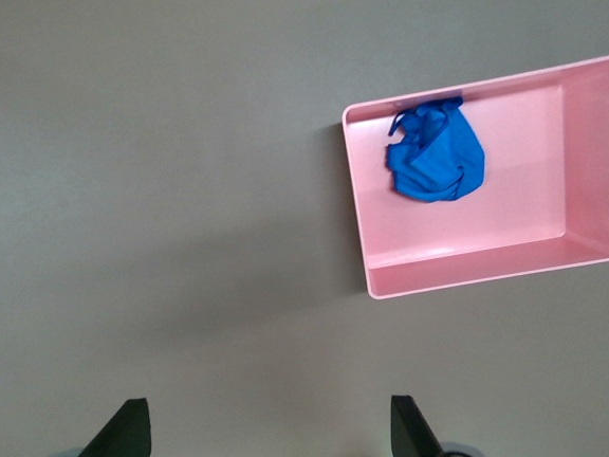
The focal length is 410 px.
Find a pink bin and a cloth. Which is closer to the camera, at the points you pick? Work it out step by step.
Pink bin: at (506, 222), depth ≈ 60.2 cm
Cloth: at (435, 158), depth ≈ 53.2 cm
Depths: 53.2 < 60.2
Closer to the camera: cloth
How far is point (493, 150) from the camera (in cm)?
57.7
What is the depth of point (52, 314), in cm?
65.4
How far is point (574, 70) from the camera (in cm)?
48.1
